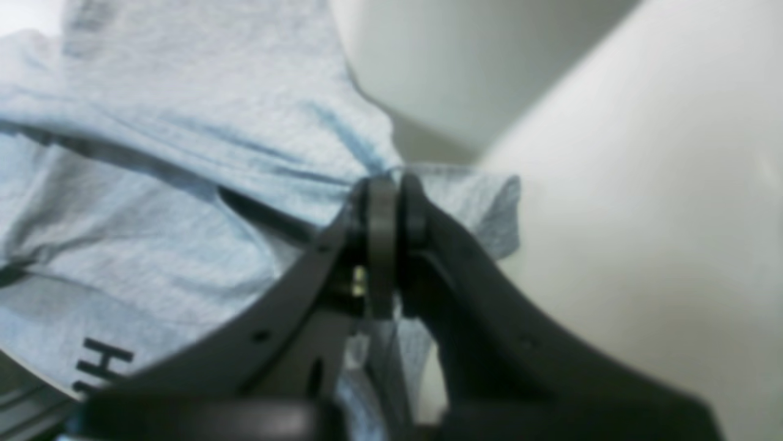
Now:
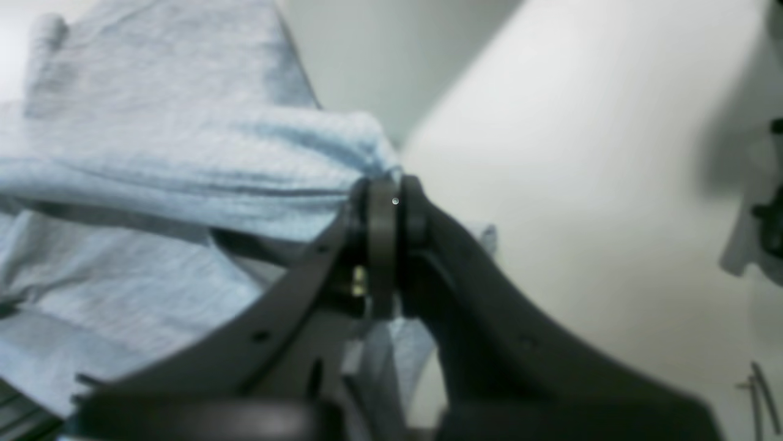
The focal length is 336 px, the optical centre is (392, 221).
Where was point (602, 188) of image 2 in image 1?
[701, 211]
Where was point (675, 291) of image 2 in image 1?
[777, 332]
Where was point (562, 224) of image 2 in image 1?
[651, 248]
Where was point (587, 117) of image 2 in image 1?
[690, 131]
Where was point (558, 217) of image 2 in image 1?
[647, 239]
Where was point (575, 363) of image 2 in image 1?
on the gripper
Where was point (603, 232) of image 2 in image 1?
[698, 260]
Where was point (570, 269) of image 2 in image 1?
[656, 298]
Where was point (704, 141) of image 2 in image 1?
out of view
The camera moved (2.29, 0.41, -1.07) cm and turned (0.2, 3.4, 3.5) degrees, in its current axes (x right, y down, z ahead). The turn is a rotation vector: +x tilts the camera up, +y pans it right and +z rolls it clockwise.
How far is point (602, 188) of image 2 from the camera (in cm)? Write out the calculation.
In image 1: (701, 211)
Lens distortion: small
Corrected for the turn = (701, 211) rotated by (-0.2, -3.4, -3.5) degrees = (665, 195)
Parallax in x = 665 - 602 = 63 px
Pixels from centre = 665 - 392 = 273 px
Depth = (focal length * move right - pixels from centre * move ahead) / parallax = (336 * 2.29 - 273 * (-1.07)) / 63 = (769.44 - (-292.11)) / 63 = 1061.55 / 63 = 16.8 cm
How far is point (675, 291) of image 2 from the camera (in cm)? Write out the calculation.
In image 1: (777, 332)
Lens distortion: too large to triangulate
Depth by eye ≈ 16.0 cm
